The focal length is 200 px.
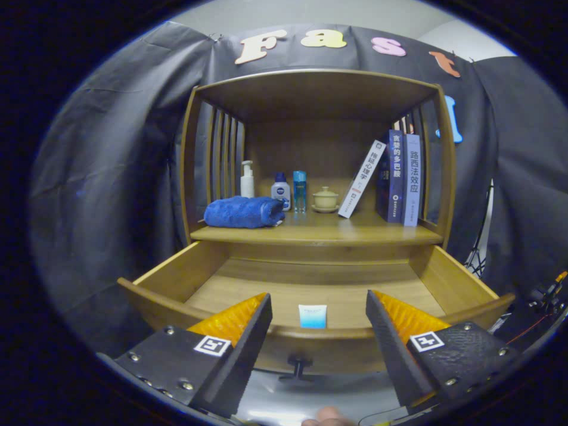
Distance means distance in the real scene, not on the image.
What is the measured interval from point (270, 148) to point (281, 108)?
0.184m

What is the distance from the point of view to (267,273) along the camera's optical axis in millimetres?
447

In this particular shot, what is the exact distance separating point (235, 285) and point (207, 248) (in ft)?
0.380

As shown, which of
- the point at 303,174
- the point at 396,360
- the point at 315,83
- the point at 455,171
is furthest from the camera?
the point at 303,174

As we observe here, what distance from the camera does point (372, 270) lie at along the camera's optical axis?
0.415 m

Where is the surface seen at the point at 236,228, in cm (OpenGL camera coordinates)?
(-10.7, -3.8, -42.9)

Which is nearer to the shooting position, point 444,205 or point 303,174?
point 444,205

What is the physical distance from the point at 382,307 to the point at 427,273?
31.7 cm

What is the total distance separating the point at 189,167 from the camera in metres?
0.377

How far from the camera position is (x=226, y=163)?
55.1 centimetres

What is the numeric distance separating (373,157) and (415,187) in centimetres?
14.5

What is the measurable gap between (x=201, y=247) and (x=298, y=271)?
0.237 m

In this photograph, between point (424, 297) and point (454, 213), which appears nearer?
point (424, 297)

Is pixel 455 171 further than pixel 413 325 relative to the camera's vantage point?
Yes

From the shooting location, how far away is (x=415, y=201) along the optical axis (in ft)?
1.227

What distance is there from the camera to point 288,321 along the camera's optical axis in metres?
0.273

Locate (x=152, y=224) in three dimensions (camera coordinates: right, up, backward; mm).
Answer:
(-567, -45, -694)

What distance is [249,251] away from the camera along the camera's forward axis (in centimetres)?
51.3

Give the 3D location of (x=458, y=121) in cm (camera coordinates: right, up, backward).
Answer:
(76.4, 51.5, -52.6)

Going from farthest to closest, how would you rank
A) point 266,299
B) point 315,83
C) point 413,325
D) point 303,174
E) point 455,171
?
1. point 303,174
2. point 315,83
3. point 455,171
4. point 266,299
5. point 413,325

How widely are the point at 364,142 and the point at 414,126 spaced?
22.7 cm

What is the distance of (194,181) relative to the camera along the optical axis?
0.397 m

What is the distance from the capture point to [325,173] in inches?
25.61
